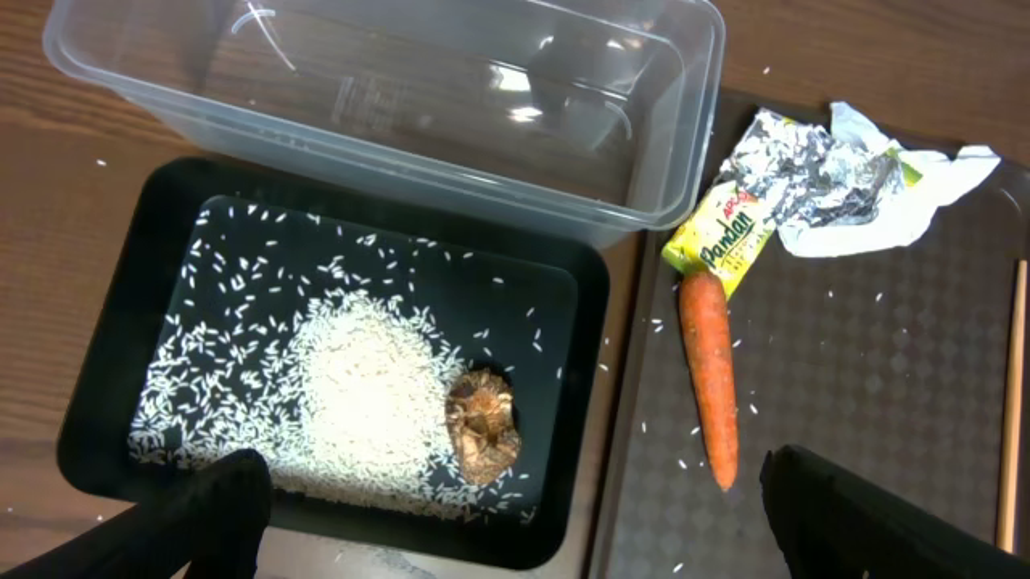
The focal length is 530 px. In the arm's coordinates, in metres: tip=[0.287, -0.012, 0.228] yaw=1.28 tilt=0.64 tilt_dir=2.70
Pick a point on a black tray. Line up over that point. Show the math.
Black tray: pixel (552, 271)
Going straight down, the gripper lands at: (475, 410)
Error right in the image ≈ 0.049 m
Error up in the image ≈ 0.089 m
Image right, in the arm's axes = (cos(yaw), sin(yaw)) = (cos(1.28), sin(1.28)) = (0.287, 0.958)
Image up, in the arm's axes = (-sin(yaw), cos(yaw)) = (-0.958, 0.287)
Move = error right × image right + error up × image up = 0.049 × (0.287, 0.958) + 0.089 × (-0.958, 0.287) = (-0.071, 0.072) m
Target = tip + move = (0.287, -0.012) + (-0.071, 0.072) = (0.216, 0.060) m
Length of the move = √((-0.071)² + 0.072²) = 0.101 m
Lined up already (within 0.02 m)? 0.101 ≥ 0.02, so no
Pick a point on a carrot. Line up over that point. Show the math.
Carrot: pixel (702, 296)
Going straight down, the gripper lands at: (475, 410)
Error right in the image ≈ 0.137 m
Error up in the image ≈ 0.069 m
Image right, in the arm's axes = (cos(yaw), sin(yaw)) = (cos(1.28), sin(1.28)) = (0.287, 0.958)
Image up, in the arm's axes = (-sin(yaw), cos(yaw)) = (-0.958, 0.287)
Move = error right × image right + error up × image up = 0.137 × (0.287, 0.958) + 0.069 × (-0.958, 0.287) = (-0.027, 0.151) m
Target = tip + move = (0.287, -0.012) + (-0.027, 0.151) = (0.260, 0.139) m
Length of the move = √((-0.027)² + 0.151²) = 0.153 m
Lined up already (within 0.02 m)? 0.153 ≥ 0.02, so no
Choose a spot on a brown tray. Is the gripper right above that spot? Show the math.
Brown tray: pixel (871, 375)
Going straight down, the gripper lands at: (475, 410)
Error right in the image ≈ 0.267 m
Error up in the image ≈ 0.024 m
Image right, in the arm's axes = (cos(yaw), sin(yaw)) = (cos(1.28), sin(1.28)) = (0.287, 0.958)
Image up, in the arm's axes = (-sin(yaw), cos(yaw)) = (-0.958, 0.287)
Move = error right × image right + error up × image up = 0.267 × (0.287, 0.958) + 0.024 × (-0.958, 0.287) = (0.054, 0.263) m
Target = tip + move = (0.287, -0.012) + (0.054, 0.263) = (0.341, 0.251) m
Length of the move = √(0.054² + 0.263²) = 0.268 m
Lined up (within 0.02 m)? 0.268 ≥ 0.02, so no
